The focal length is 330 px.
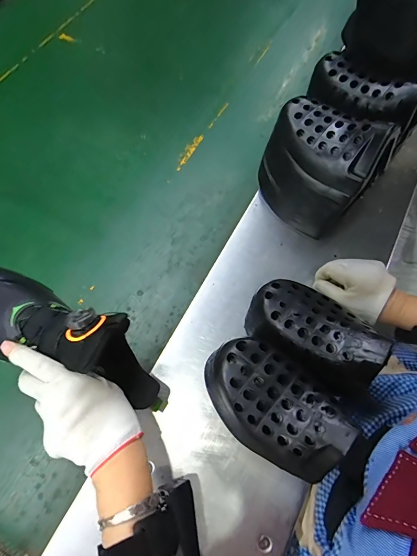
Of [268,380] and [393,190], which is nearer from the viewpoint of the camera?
[268,380]

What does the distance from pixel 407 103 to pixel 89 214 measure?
48.7 cm

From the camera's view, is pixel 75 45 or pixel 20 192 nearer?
pixel 20 192

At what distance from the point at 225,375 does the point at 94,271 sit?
0.297 meters

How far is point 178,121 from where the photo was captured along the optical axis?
64.7cm

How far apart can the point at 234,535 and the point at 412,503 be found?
0.232m

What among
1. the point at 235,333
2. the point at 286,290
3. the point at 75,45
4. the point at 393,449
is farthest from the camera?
the point at 75,45

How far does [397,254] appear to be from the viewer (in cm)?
65.2

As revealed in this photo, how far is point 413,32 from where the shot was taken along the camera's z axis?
49.3cm

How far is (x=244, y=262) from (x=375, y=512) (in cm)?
34.3

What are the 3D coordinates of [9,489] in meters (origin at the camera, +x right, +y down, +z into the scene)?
(-0.246, 0.262, 0.409)

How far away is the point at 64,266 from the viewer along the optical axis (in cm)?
52.5

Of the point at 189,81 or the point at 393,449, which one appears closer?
the point at 393,449

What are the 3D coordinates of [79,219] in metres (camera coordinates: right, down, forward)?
(-0.217, -0.099, 0.557)

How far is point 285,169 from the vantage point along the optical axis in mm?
475

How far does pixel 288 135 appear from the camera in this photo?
0.447 metres

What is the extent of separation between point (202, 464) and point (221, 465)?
0.023 metres

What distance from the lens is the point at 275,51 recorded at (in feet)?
2.513

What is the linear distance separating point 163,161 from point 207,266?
0.230m

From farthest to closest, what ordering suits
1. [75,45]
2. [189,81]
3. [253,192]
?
[75,45] > [189,81] > [253,192]

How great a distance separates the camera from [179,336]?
18.23 inches

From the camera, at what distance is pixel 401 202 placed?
55.7cm

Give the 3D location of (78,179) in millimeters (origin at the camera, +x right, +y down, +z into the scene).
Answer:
(-233, -177, 593)
